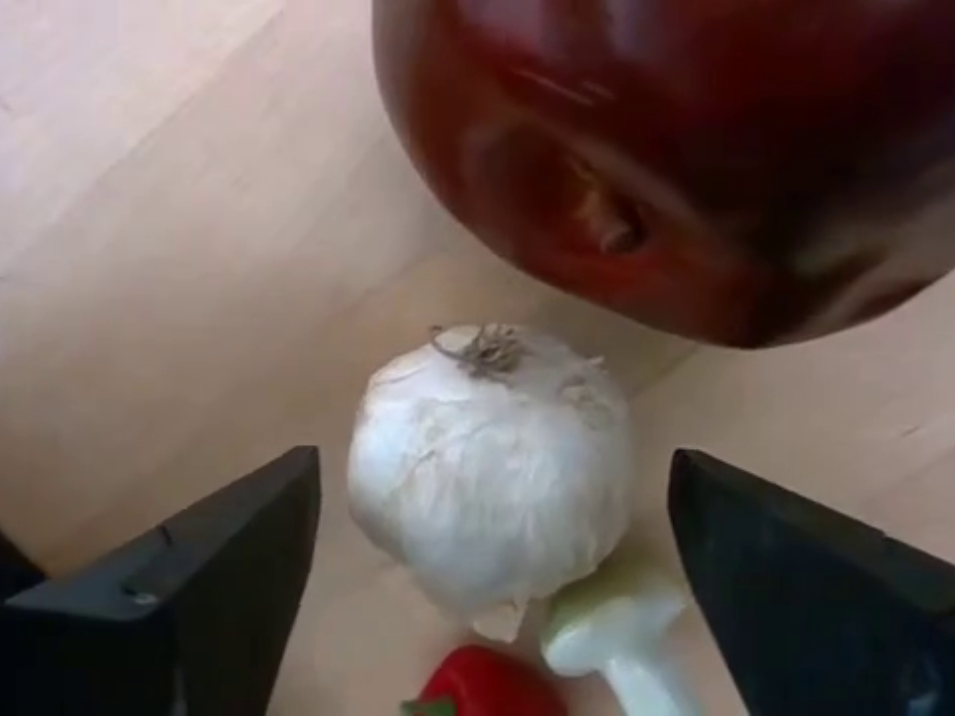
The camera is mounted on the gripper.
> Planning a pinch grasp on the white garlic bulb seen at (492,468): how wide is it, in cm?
4.3
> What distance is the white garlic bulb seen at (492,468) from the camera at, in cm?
8.8
